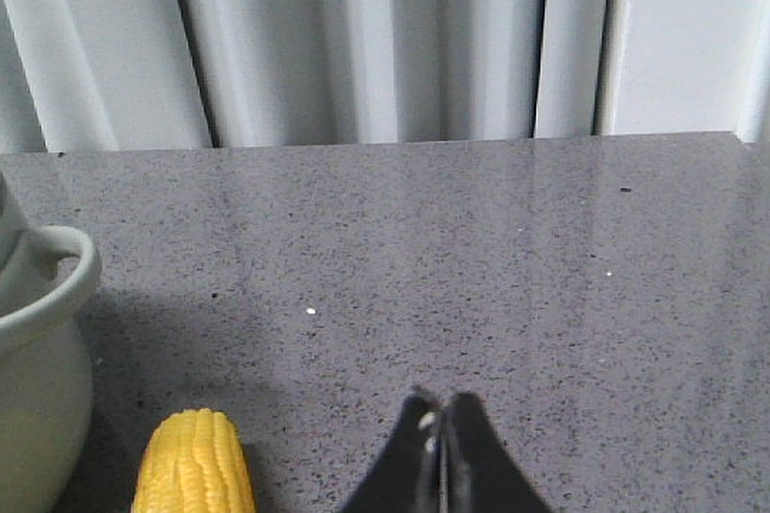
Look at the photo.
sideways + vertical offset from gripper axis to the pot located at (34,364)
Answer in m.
left: 0.156 metres and down: 0.065 metres
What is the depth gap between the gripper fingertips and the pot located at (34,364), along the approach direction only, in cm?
14.4 centimetres
